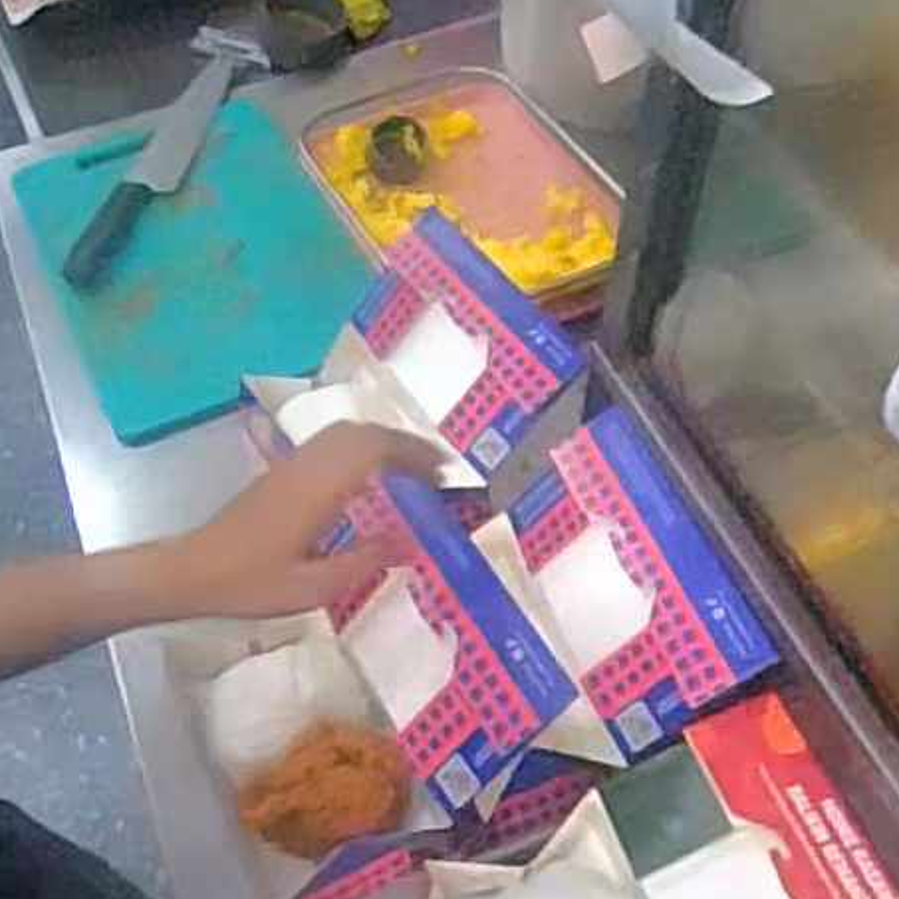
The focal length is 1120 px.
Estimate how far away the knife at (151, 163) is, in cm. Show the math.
Opposite edges: (234, 63), (73, 289)
True size parallel to the image plane ≈ 26.2 cm
Size in the image = √((234 − 73)² + (289 − 63)²) = 277 px
Distance from the camera = focal length × true size / size in the image = 1120 × 26.2 / 277 = 105.9 cm
